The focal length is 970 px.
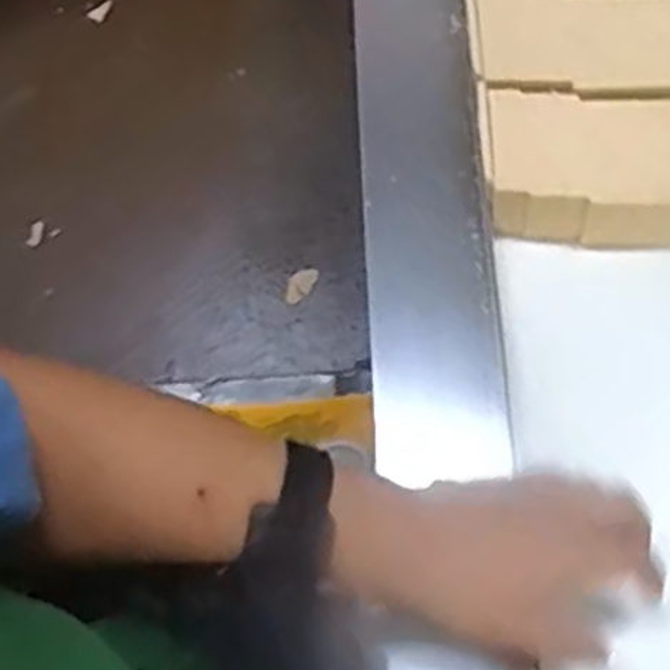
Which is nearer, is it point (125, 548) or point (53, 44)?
point (125, 548)

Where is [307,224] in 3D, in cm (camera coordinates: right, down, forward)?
(-4.4, -19.1, 166.4)

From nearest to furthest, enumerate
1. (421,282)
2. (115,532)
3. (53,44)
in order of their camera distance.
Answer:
1. (115,532)
2. (421,282)
3. (53,44)

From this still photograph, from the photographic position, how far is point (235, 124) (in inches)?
68.59

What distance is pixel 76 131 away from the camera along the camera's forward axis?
1.76 metres

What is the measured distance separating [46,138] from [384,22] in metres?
1.22

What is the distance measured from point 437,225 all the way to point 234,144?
3.821 ft

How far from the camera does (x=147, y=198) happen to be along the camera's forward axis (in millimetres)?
1736

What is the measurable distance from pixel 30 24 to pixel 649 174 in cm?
151.1

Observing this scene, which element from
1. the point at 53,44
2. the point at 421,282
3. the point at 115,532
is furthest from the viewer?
the point at 53,44

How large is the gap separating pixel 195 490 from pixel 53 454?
0.06m

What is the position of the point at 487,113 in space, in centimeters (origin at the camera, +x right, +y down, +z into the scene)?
(9.7, -14.2, 60.7)

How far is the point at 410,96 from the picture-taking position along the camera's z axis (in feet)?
2.17

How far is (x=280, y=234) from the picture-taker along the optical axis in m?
1.67

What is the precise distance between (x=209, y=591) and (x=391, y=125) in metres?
0.33

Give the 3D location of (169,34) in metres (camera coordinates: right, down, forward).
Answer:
(-0.300, -0.551, 1.789)

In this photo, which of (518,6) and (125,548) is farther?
(518,6)

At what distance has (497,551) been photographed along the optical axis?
0.45 meters

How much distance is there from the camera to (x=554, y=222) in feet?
1.99

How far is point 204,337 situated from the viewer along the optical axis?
1.65m

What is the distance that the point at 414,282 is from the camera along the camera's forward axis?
622mm

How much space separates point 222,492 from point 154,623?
9.4 cm
